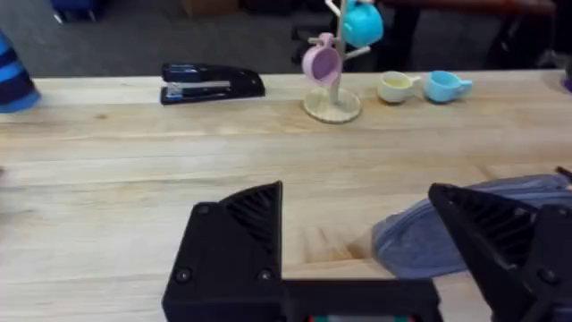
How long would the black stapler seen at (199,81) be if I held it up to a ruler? 6.7 inches
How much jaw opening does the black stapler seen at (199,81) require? 2.3 inches
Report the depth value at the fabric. 13.5 inches
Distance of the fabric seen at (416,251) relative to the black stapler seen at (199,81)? 16.9 inches
